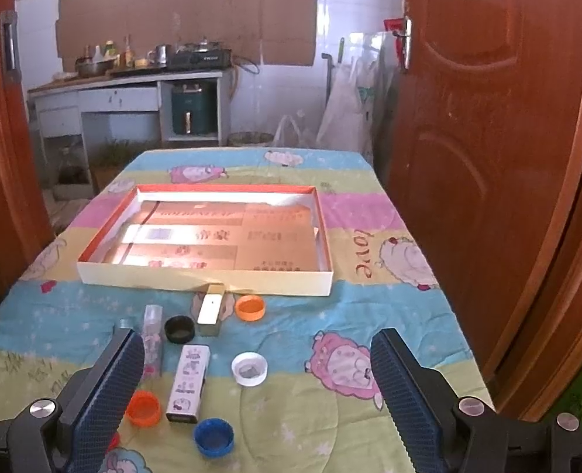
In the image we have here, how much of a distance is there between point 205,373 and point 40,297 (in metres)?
0.238

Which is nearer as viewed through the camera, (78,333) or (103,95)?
(78,333)

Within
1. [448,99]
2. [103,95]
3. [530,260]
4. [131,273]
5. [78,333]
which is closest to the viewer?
[78,333]

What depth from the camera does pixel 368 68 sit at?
151.7 centimetres

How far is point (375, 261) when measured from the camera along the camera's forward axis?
0.463 m

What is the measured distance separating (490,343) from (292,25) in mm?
2077

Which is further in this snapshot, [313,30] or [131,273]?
[313,30]

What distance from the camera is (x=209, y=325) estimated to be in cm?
33.2

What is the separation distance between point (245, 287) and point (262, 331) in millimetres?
60

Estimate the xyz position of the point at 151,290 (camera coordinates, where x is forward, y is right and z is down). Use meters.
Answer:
(0.388, -0.158, 0.062)

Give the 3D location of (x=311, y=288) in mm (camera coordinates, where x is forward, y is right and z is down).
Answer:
(392, 23, 57)

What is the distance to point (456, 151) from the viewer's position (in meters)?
0.821

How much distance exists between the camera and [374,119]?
1.735 meters

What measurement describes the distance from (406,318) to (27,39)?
2.973 metres

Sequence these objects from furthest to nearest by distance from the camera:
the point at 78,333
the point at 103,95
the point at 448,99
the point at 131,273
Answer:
1. the point at 103,95
2. the point at 448,99
3. the point at 131,273
4. the point at 78,333

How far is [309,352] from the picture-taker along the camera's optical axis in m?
0.329

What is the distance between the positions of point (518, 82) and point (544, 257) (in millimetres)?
322

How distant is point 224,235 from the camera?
490mm

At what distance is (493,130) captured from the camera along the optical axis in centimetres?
64.6

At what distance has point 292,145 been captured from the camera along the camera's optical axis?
1.557 meters

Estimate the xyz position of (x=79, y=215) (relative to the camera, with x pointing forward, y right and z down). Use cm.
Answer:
(52.9, -35.2, -3.6)

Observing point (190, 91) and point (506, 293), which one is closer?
point (506, 293)

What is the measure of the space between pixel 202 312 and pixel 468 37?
81.5 cm
